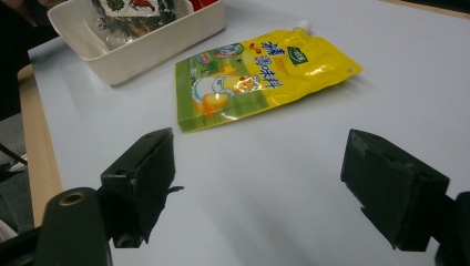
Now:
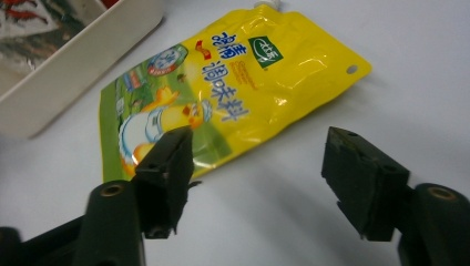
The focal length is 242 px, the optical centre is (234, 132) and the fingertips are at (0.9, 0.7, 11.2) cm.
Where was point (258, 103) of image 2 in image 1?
[289, 82]
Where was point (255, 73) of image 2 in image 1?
[289, 67]
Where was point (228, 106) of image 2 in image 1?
[270, 80]
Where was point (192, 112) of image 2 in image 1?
[246, 80]
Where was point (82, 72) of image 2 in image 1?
[164, 49]
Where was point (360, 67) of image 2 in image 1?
[356, 68]
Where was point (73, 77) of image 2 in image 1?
[158, 50]
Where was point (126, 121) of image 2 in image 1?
[198, 80]
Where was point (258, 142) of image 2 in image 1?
[287, 102]
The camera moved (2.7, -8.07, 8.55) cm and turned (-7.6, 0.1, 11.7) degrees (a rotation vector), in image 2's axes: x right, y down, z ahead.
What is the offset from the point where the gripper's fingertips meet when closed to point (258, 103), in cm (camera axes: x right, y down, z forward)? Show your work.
In image 1: (289, 82)
Lens distortion: small
Corrected for the turn = (289, 82) rotated by (7.6, -0.1, -11.7) degrees = (276, 37)
Disparity in y = 37 - 103 = -66 px
Pixels from centre = 37 - 132 = -95 px
Depth = (focal length · move down - pixels from centre · move ahead) / disparity = (242 · (-8.07) - (-95) · 8.55) / (-66) = (-1952.94 - (-812.25)) / (-66) = -1140.69 / (-66) = 17.3 cm
Right of the camera = (x - centre x) · depth / focal length = (258 - 234) · 17.3 / 242 = 1.7 cm
Down from the camera = (y - centre y) · depth / focal length = (103 - 132) · 17.3 / 242 = -2.1 cm
Offset = (right, down, depth) - fingertips = (1.7, -2.1, 17.3) - (0.9, 0.7, 11.2) = (0.8, -2.8, 6.1) cm
If I closed now, would that point be between the fingertips? no
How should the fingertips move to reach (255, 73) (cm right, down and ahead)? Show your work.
In image 1: (289, 67)
Lens distortion: small
Corrected for the turn = (289, 67) rotated by (7.6, -0.1, -11.7) degrees = (273, 21)
Disparity in y = 21 - 73 = -52 px
Pixels from centre = 21 - 132 = -111 px
Depth = (focal length · move down - pixels from centre · move ahead) / disparity = (242 · (-8.07) - (-111) · 8.55) / (-52) = (-1952.94 - (-949.05)) / (-52) = -1003.89 / (-52) = 19.3 cm
Right of the camera = (x - centre x) · depth / focal length = (255 - 234) · 19.3 / 242 = 1.7 cm
Down from the camera = (y - centre y) · depth / focal length = (73 - 132) · 19.3 / 242 = -4.7 cm
Offset = (right, down, depth) - fingertips = (1.7, -4.7, 19.3) - (0.9, 0.7, 11.2) = (0.8, -5.4, 8.1) cm
If I closed now, would that point be between the fingertips? no
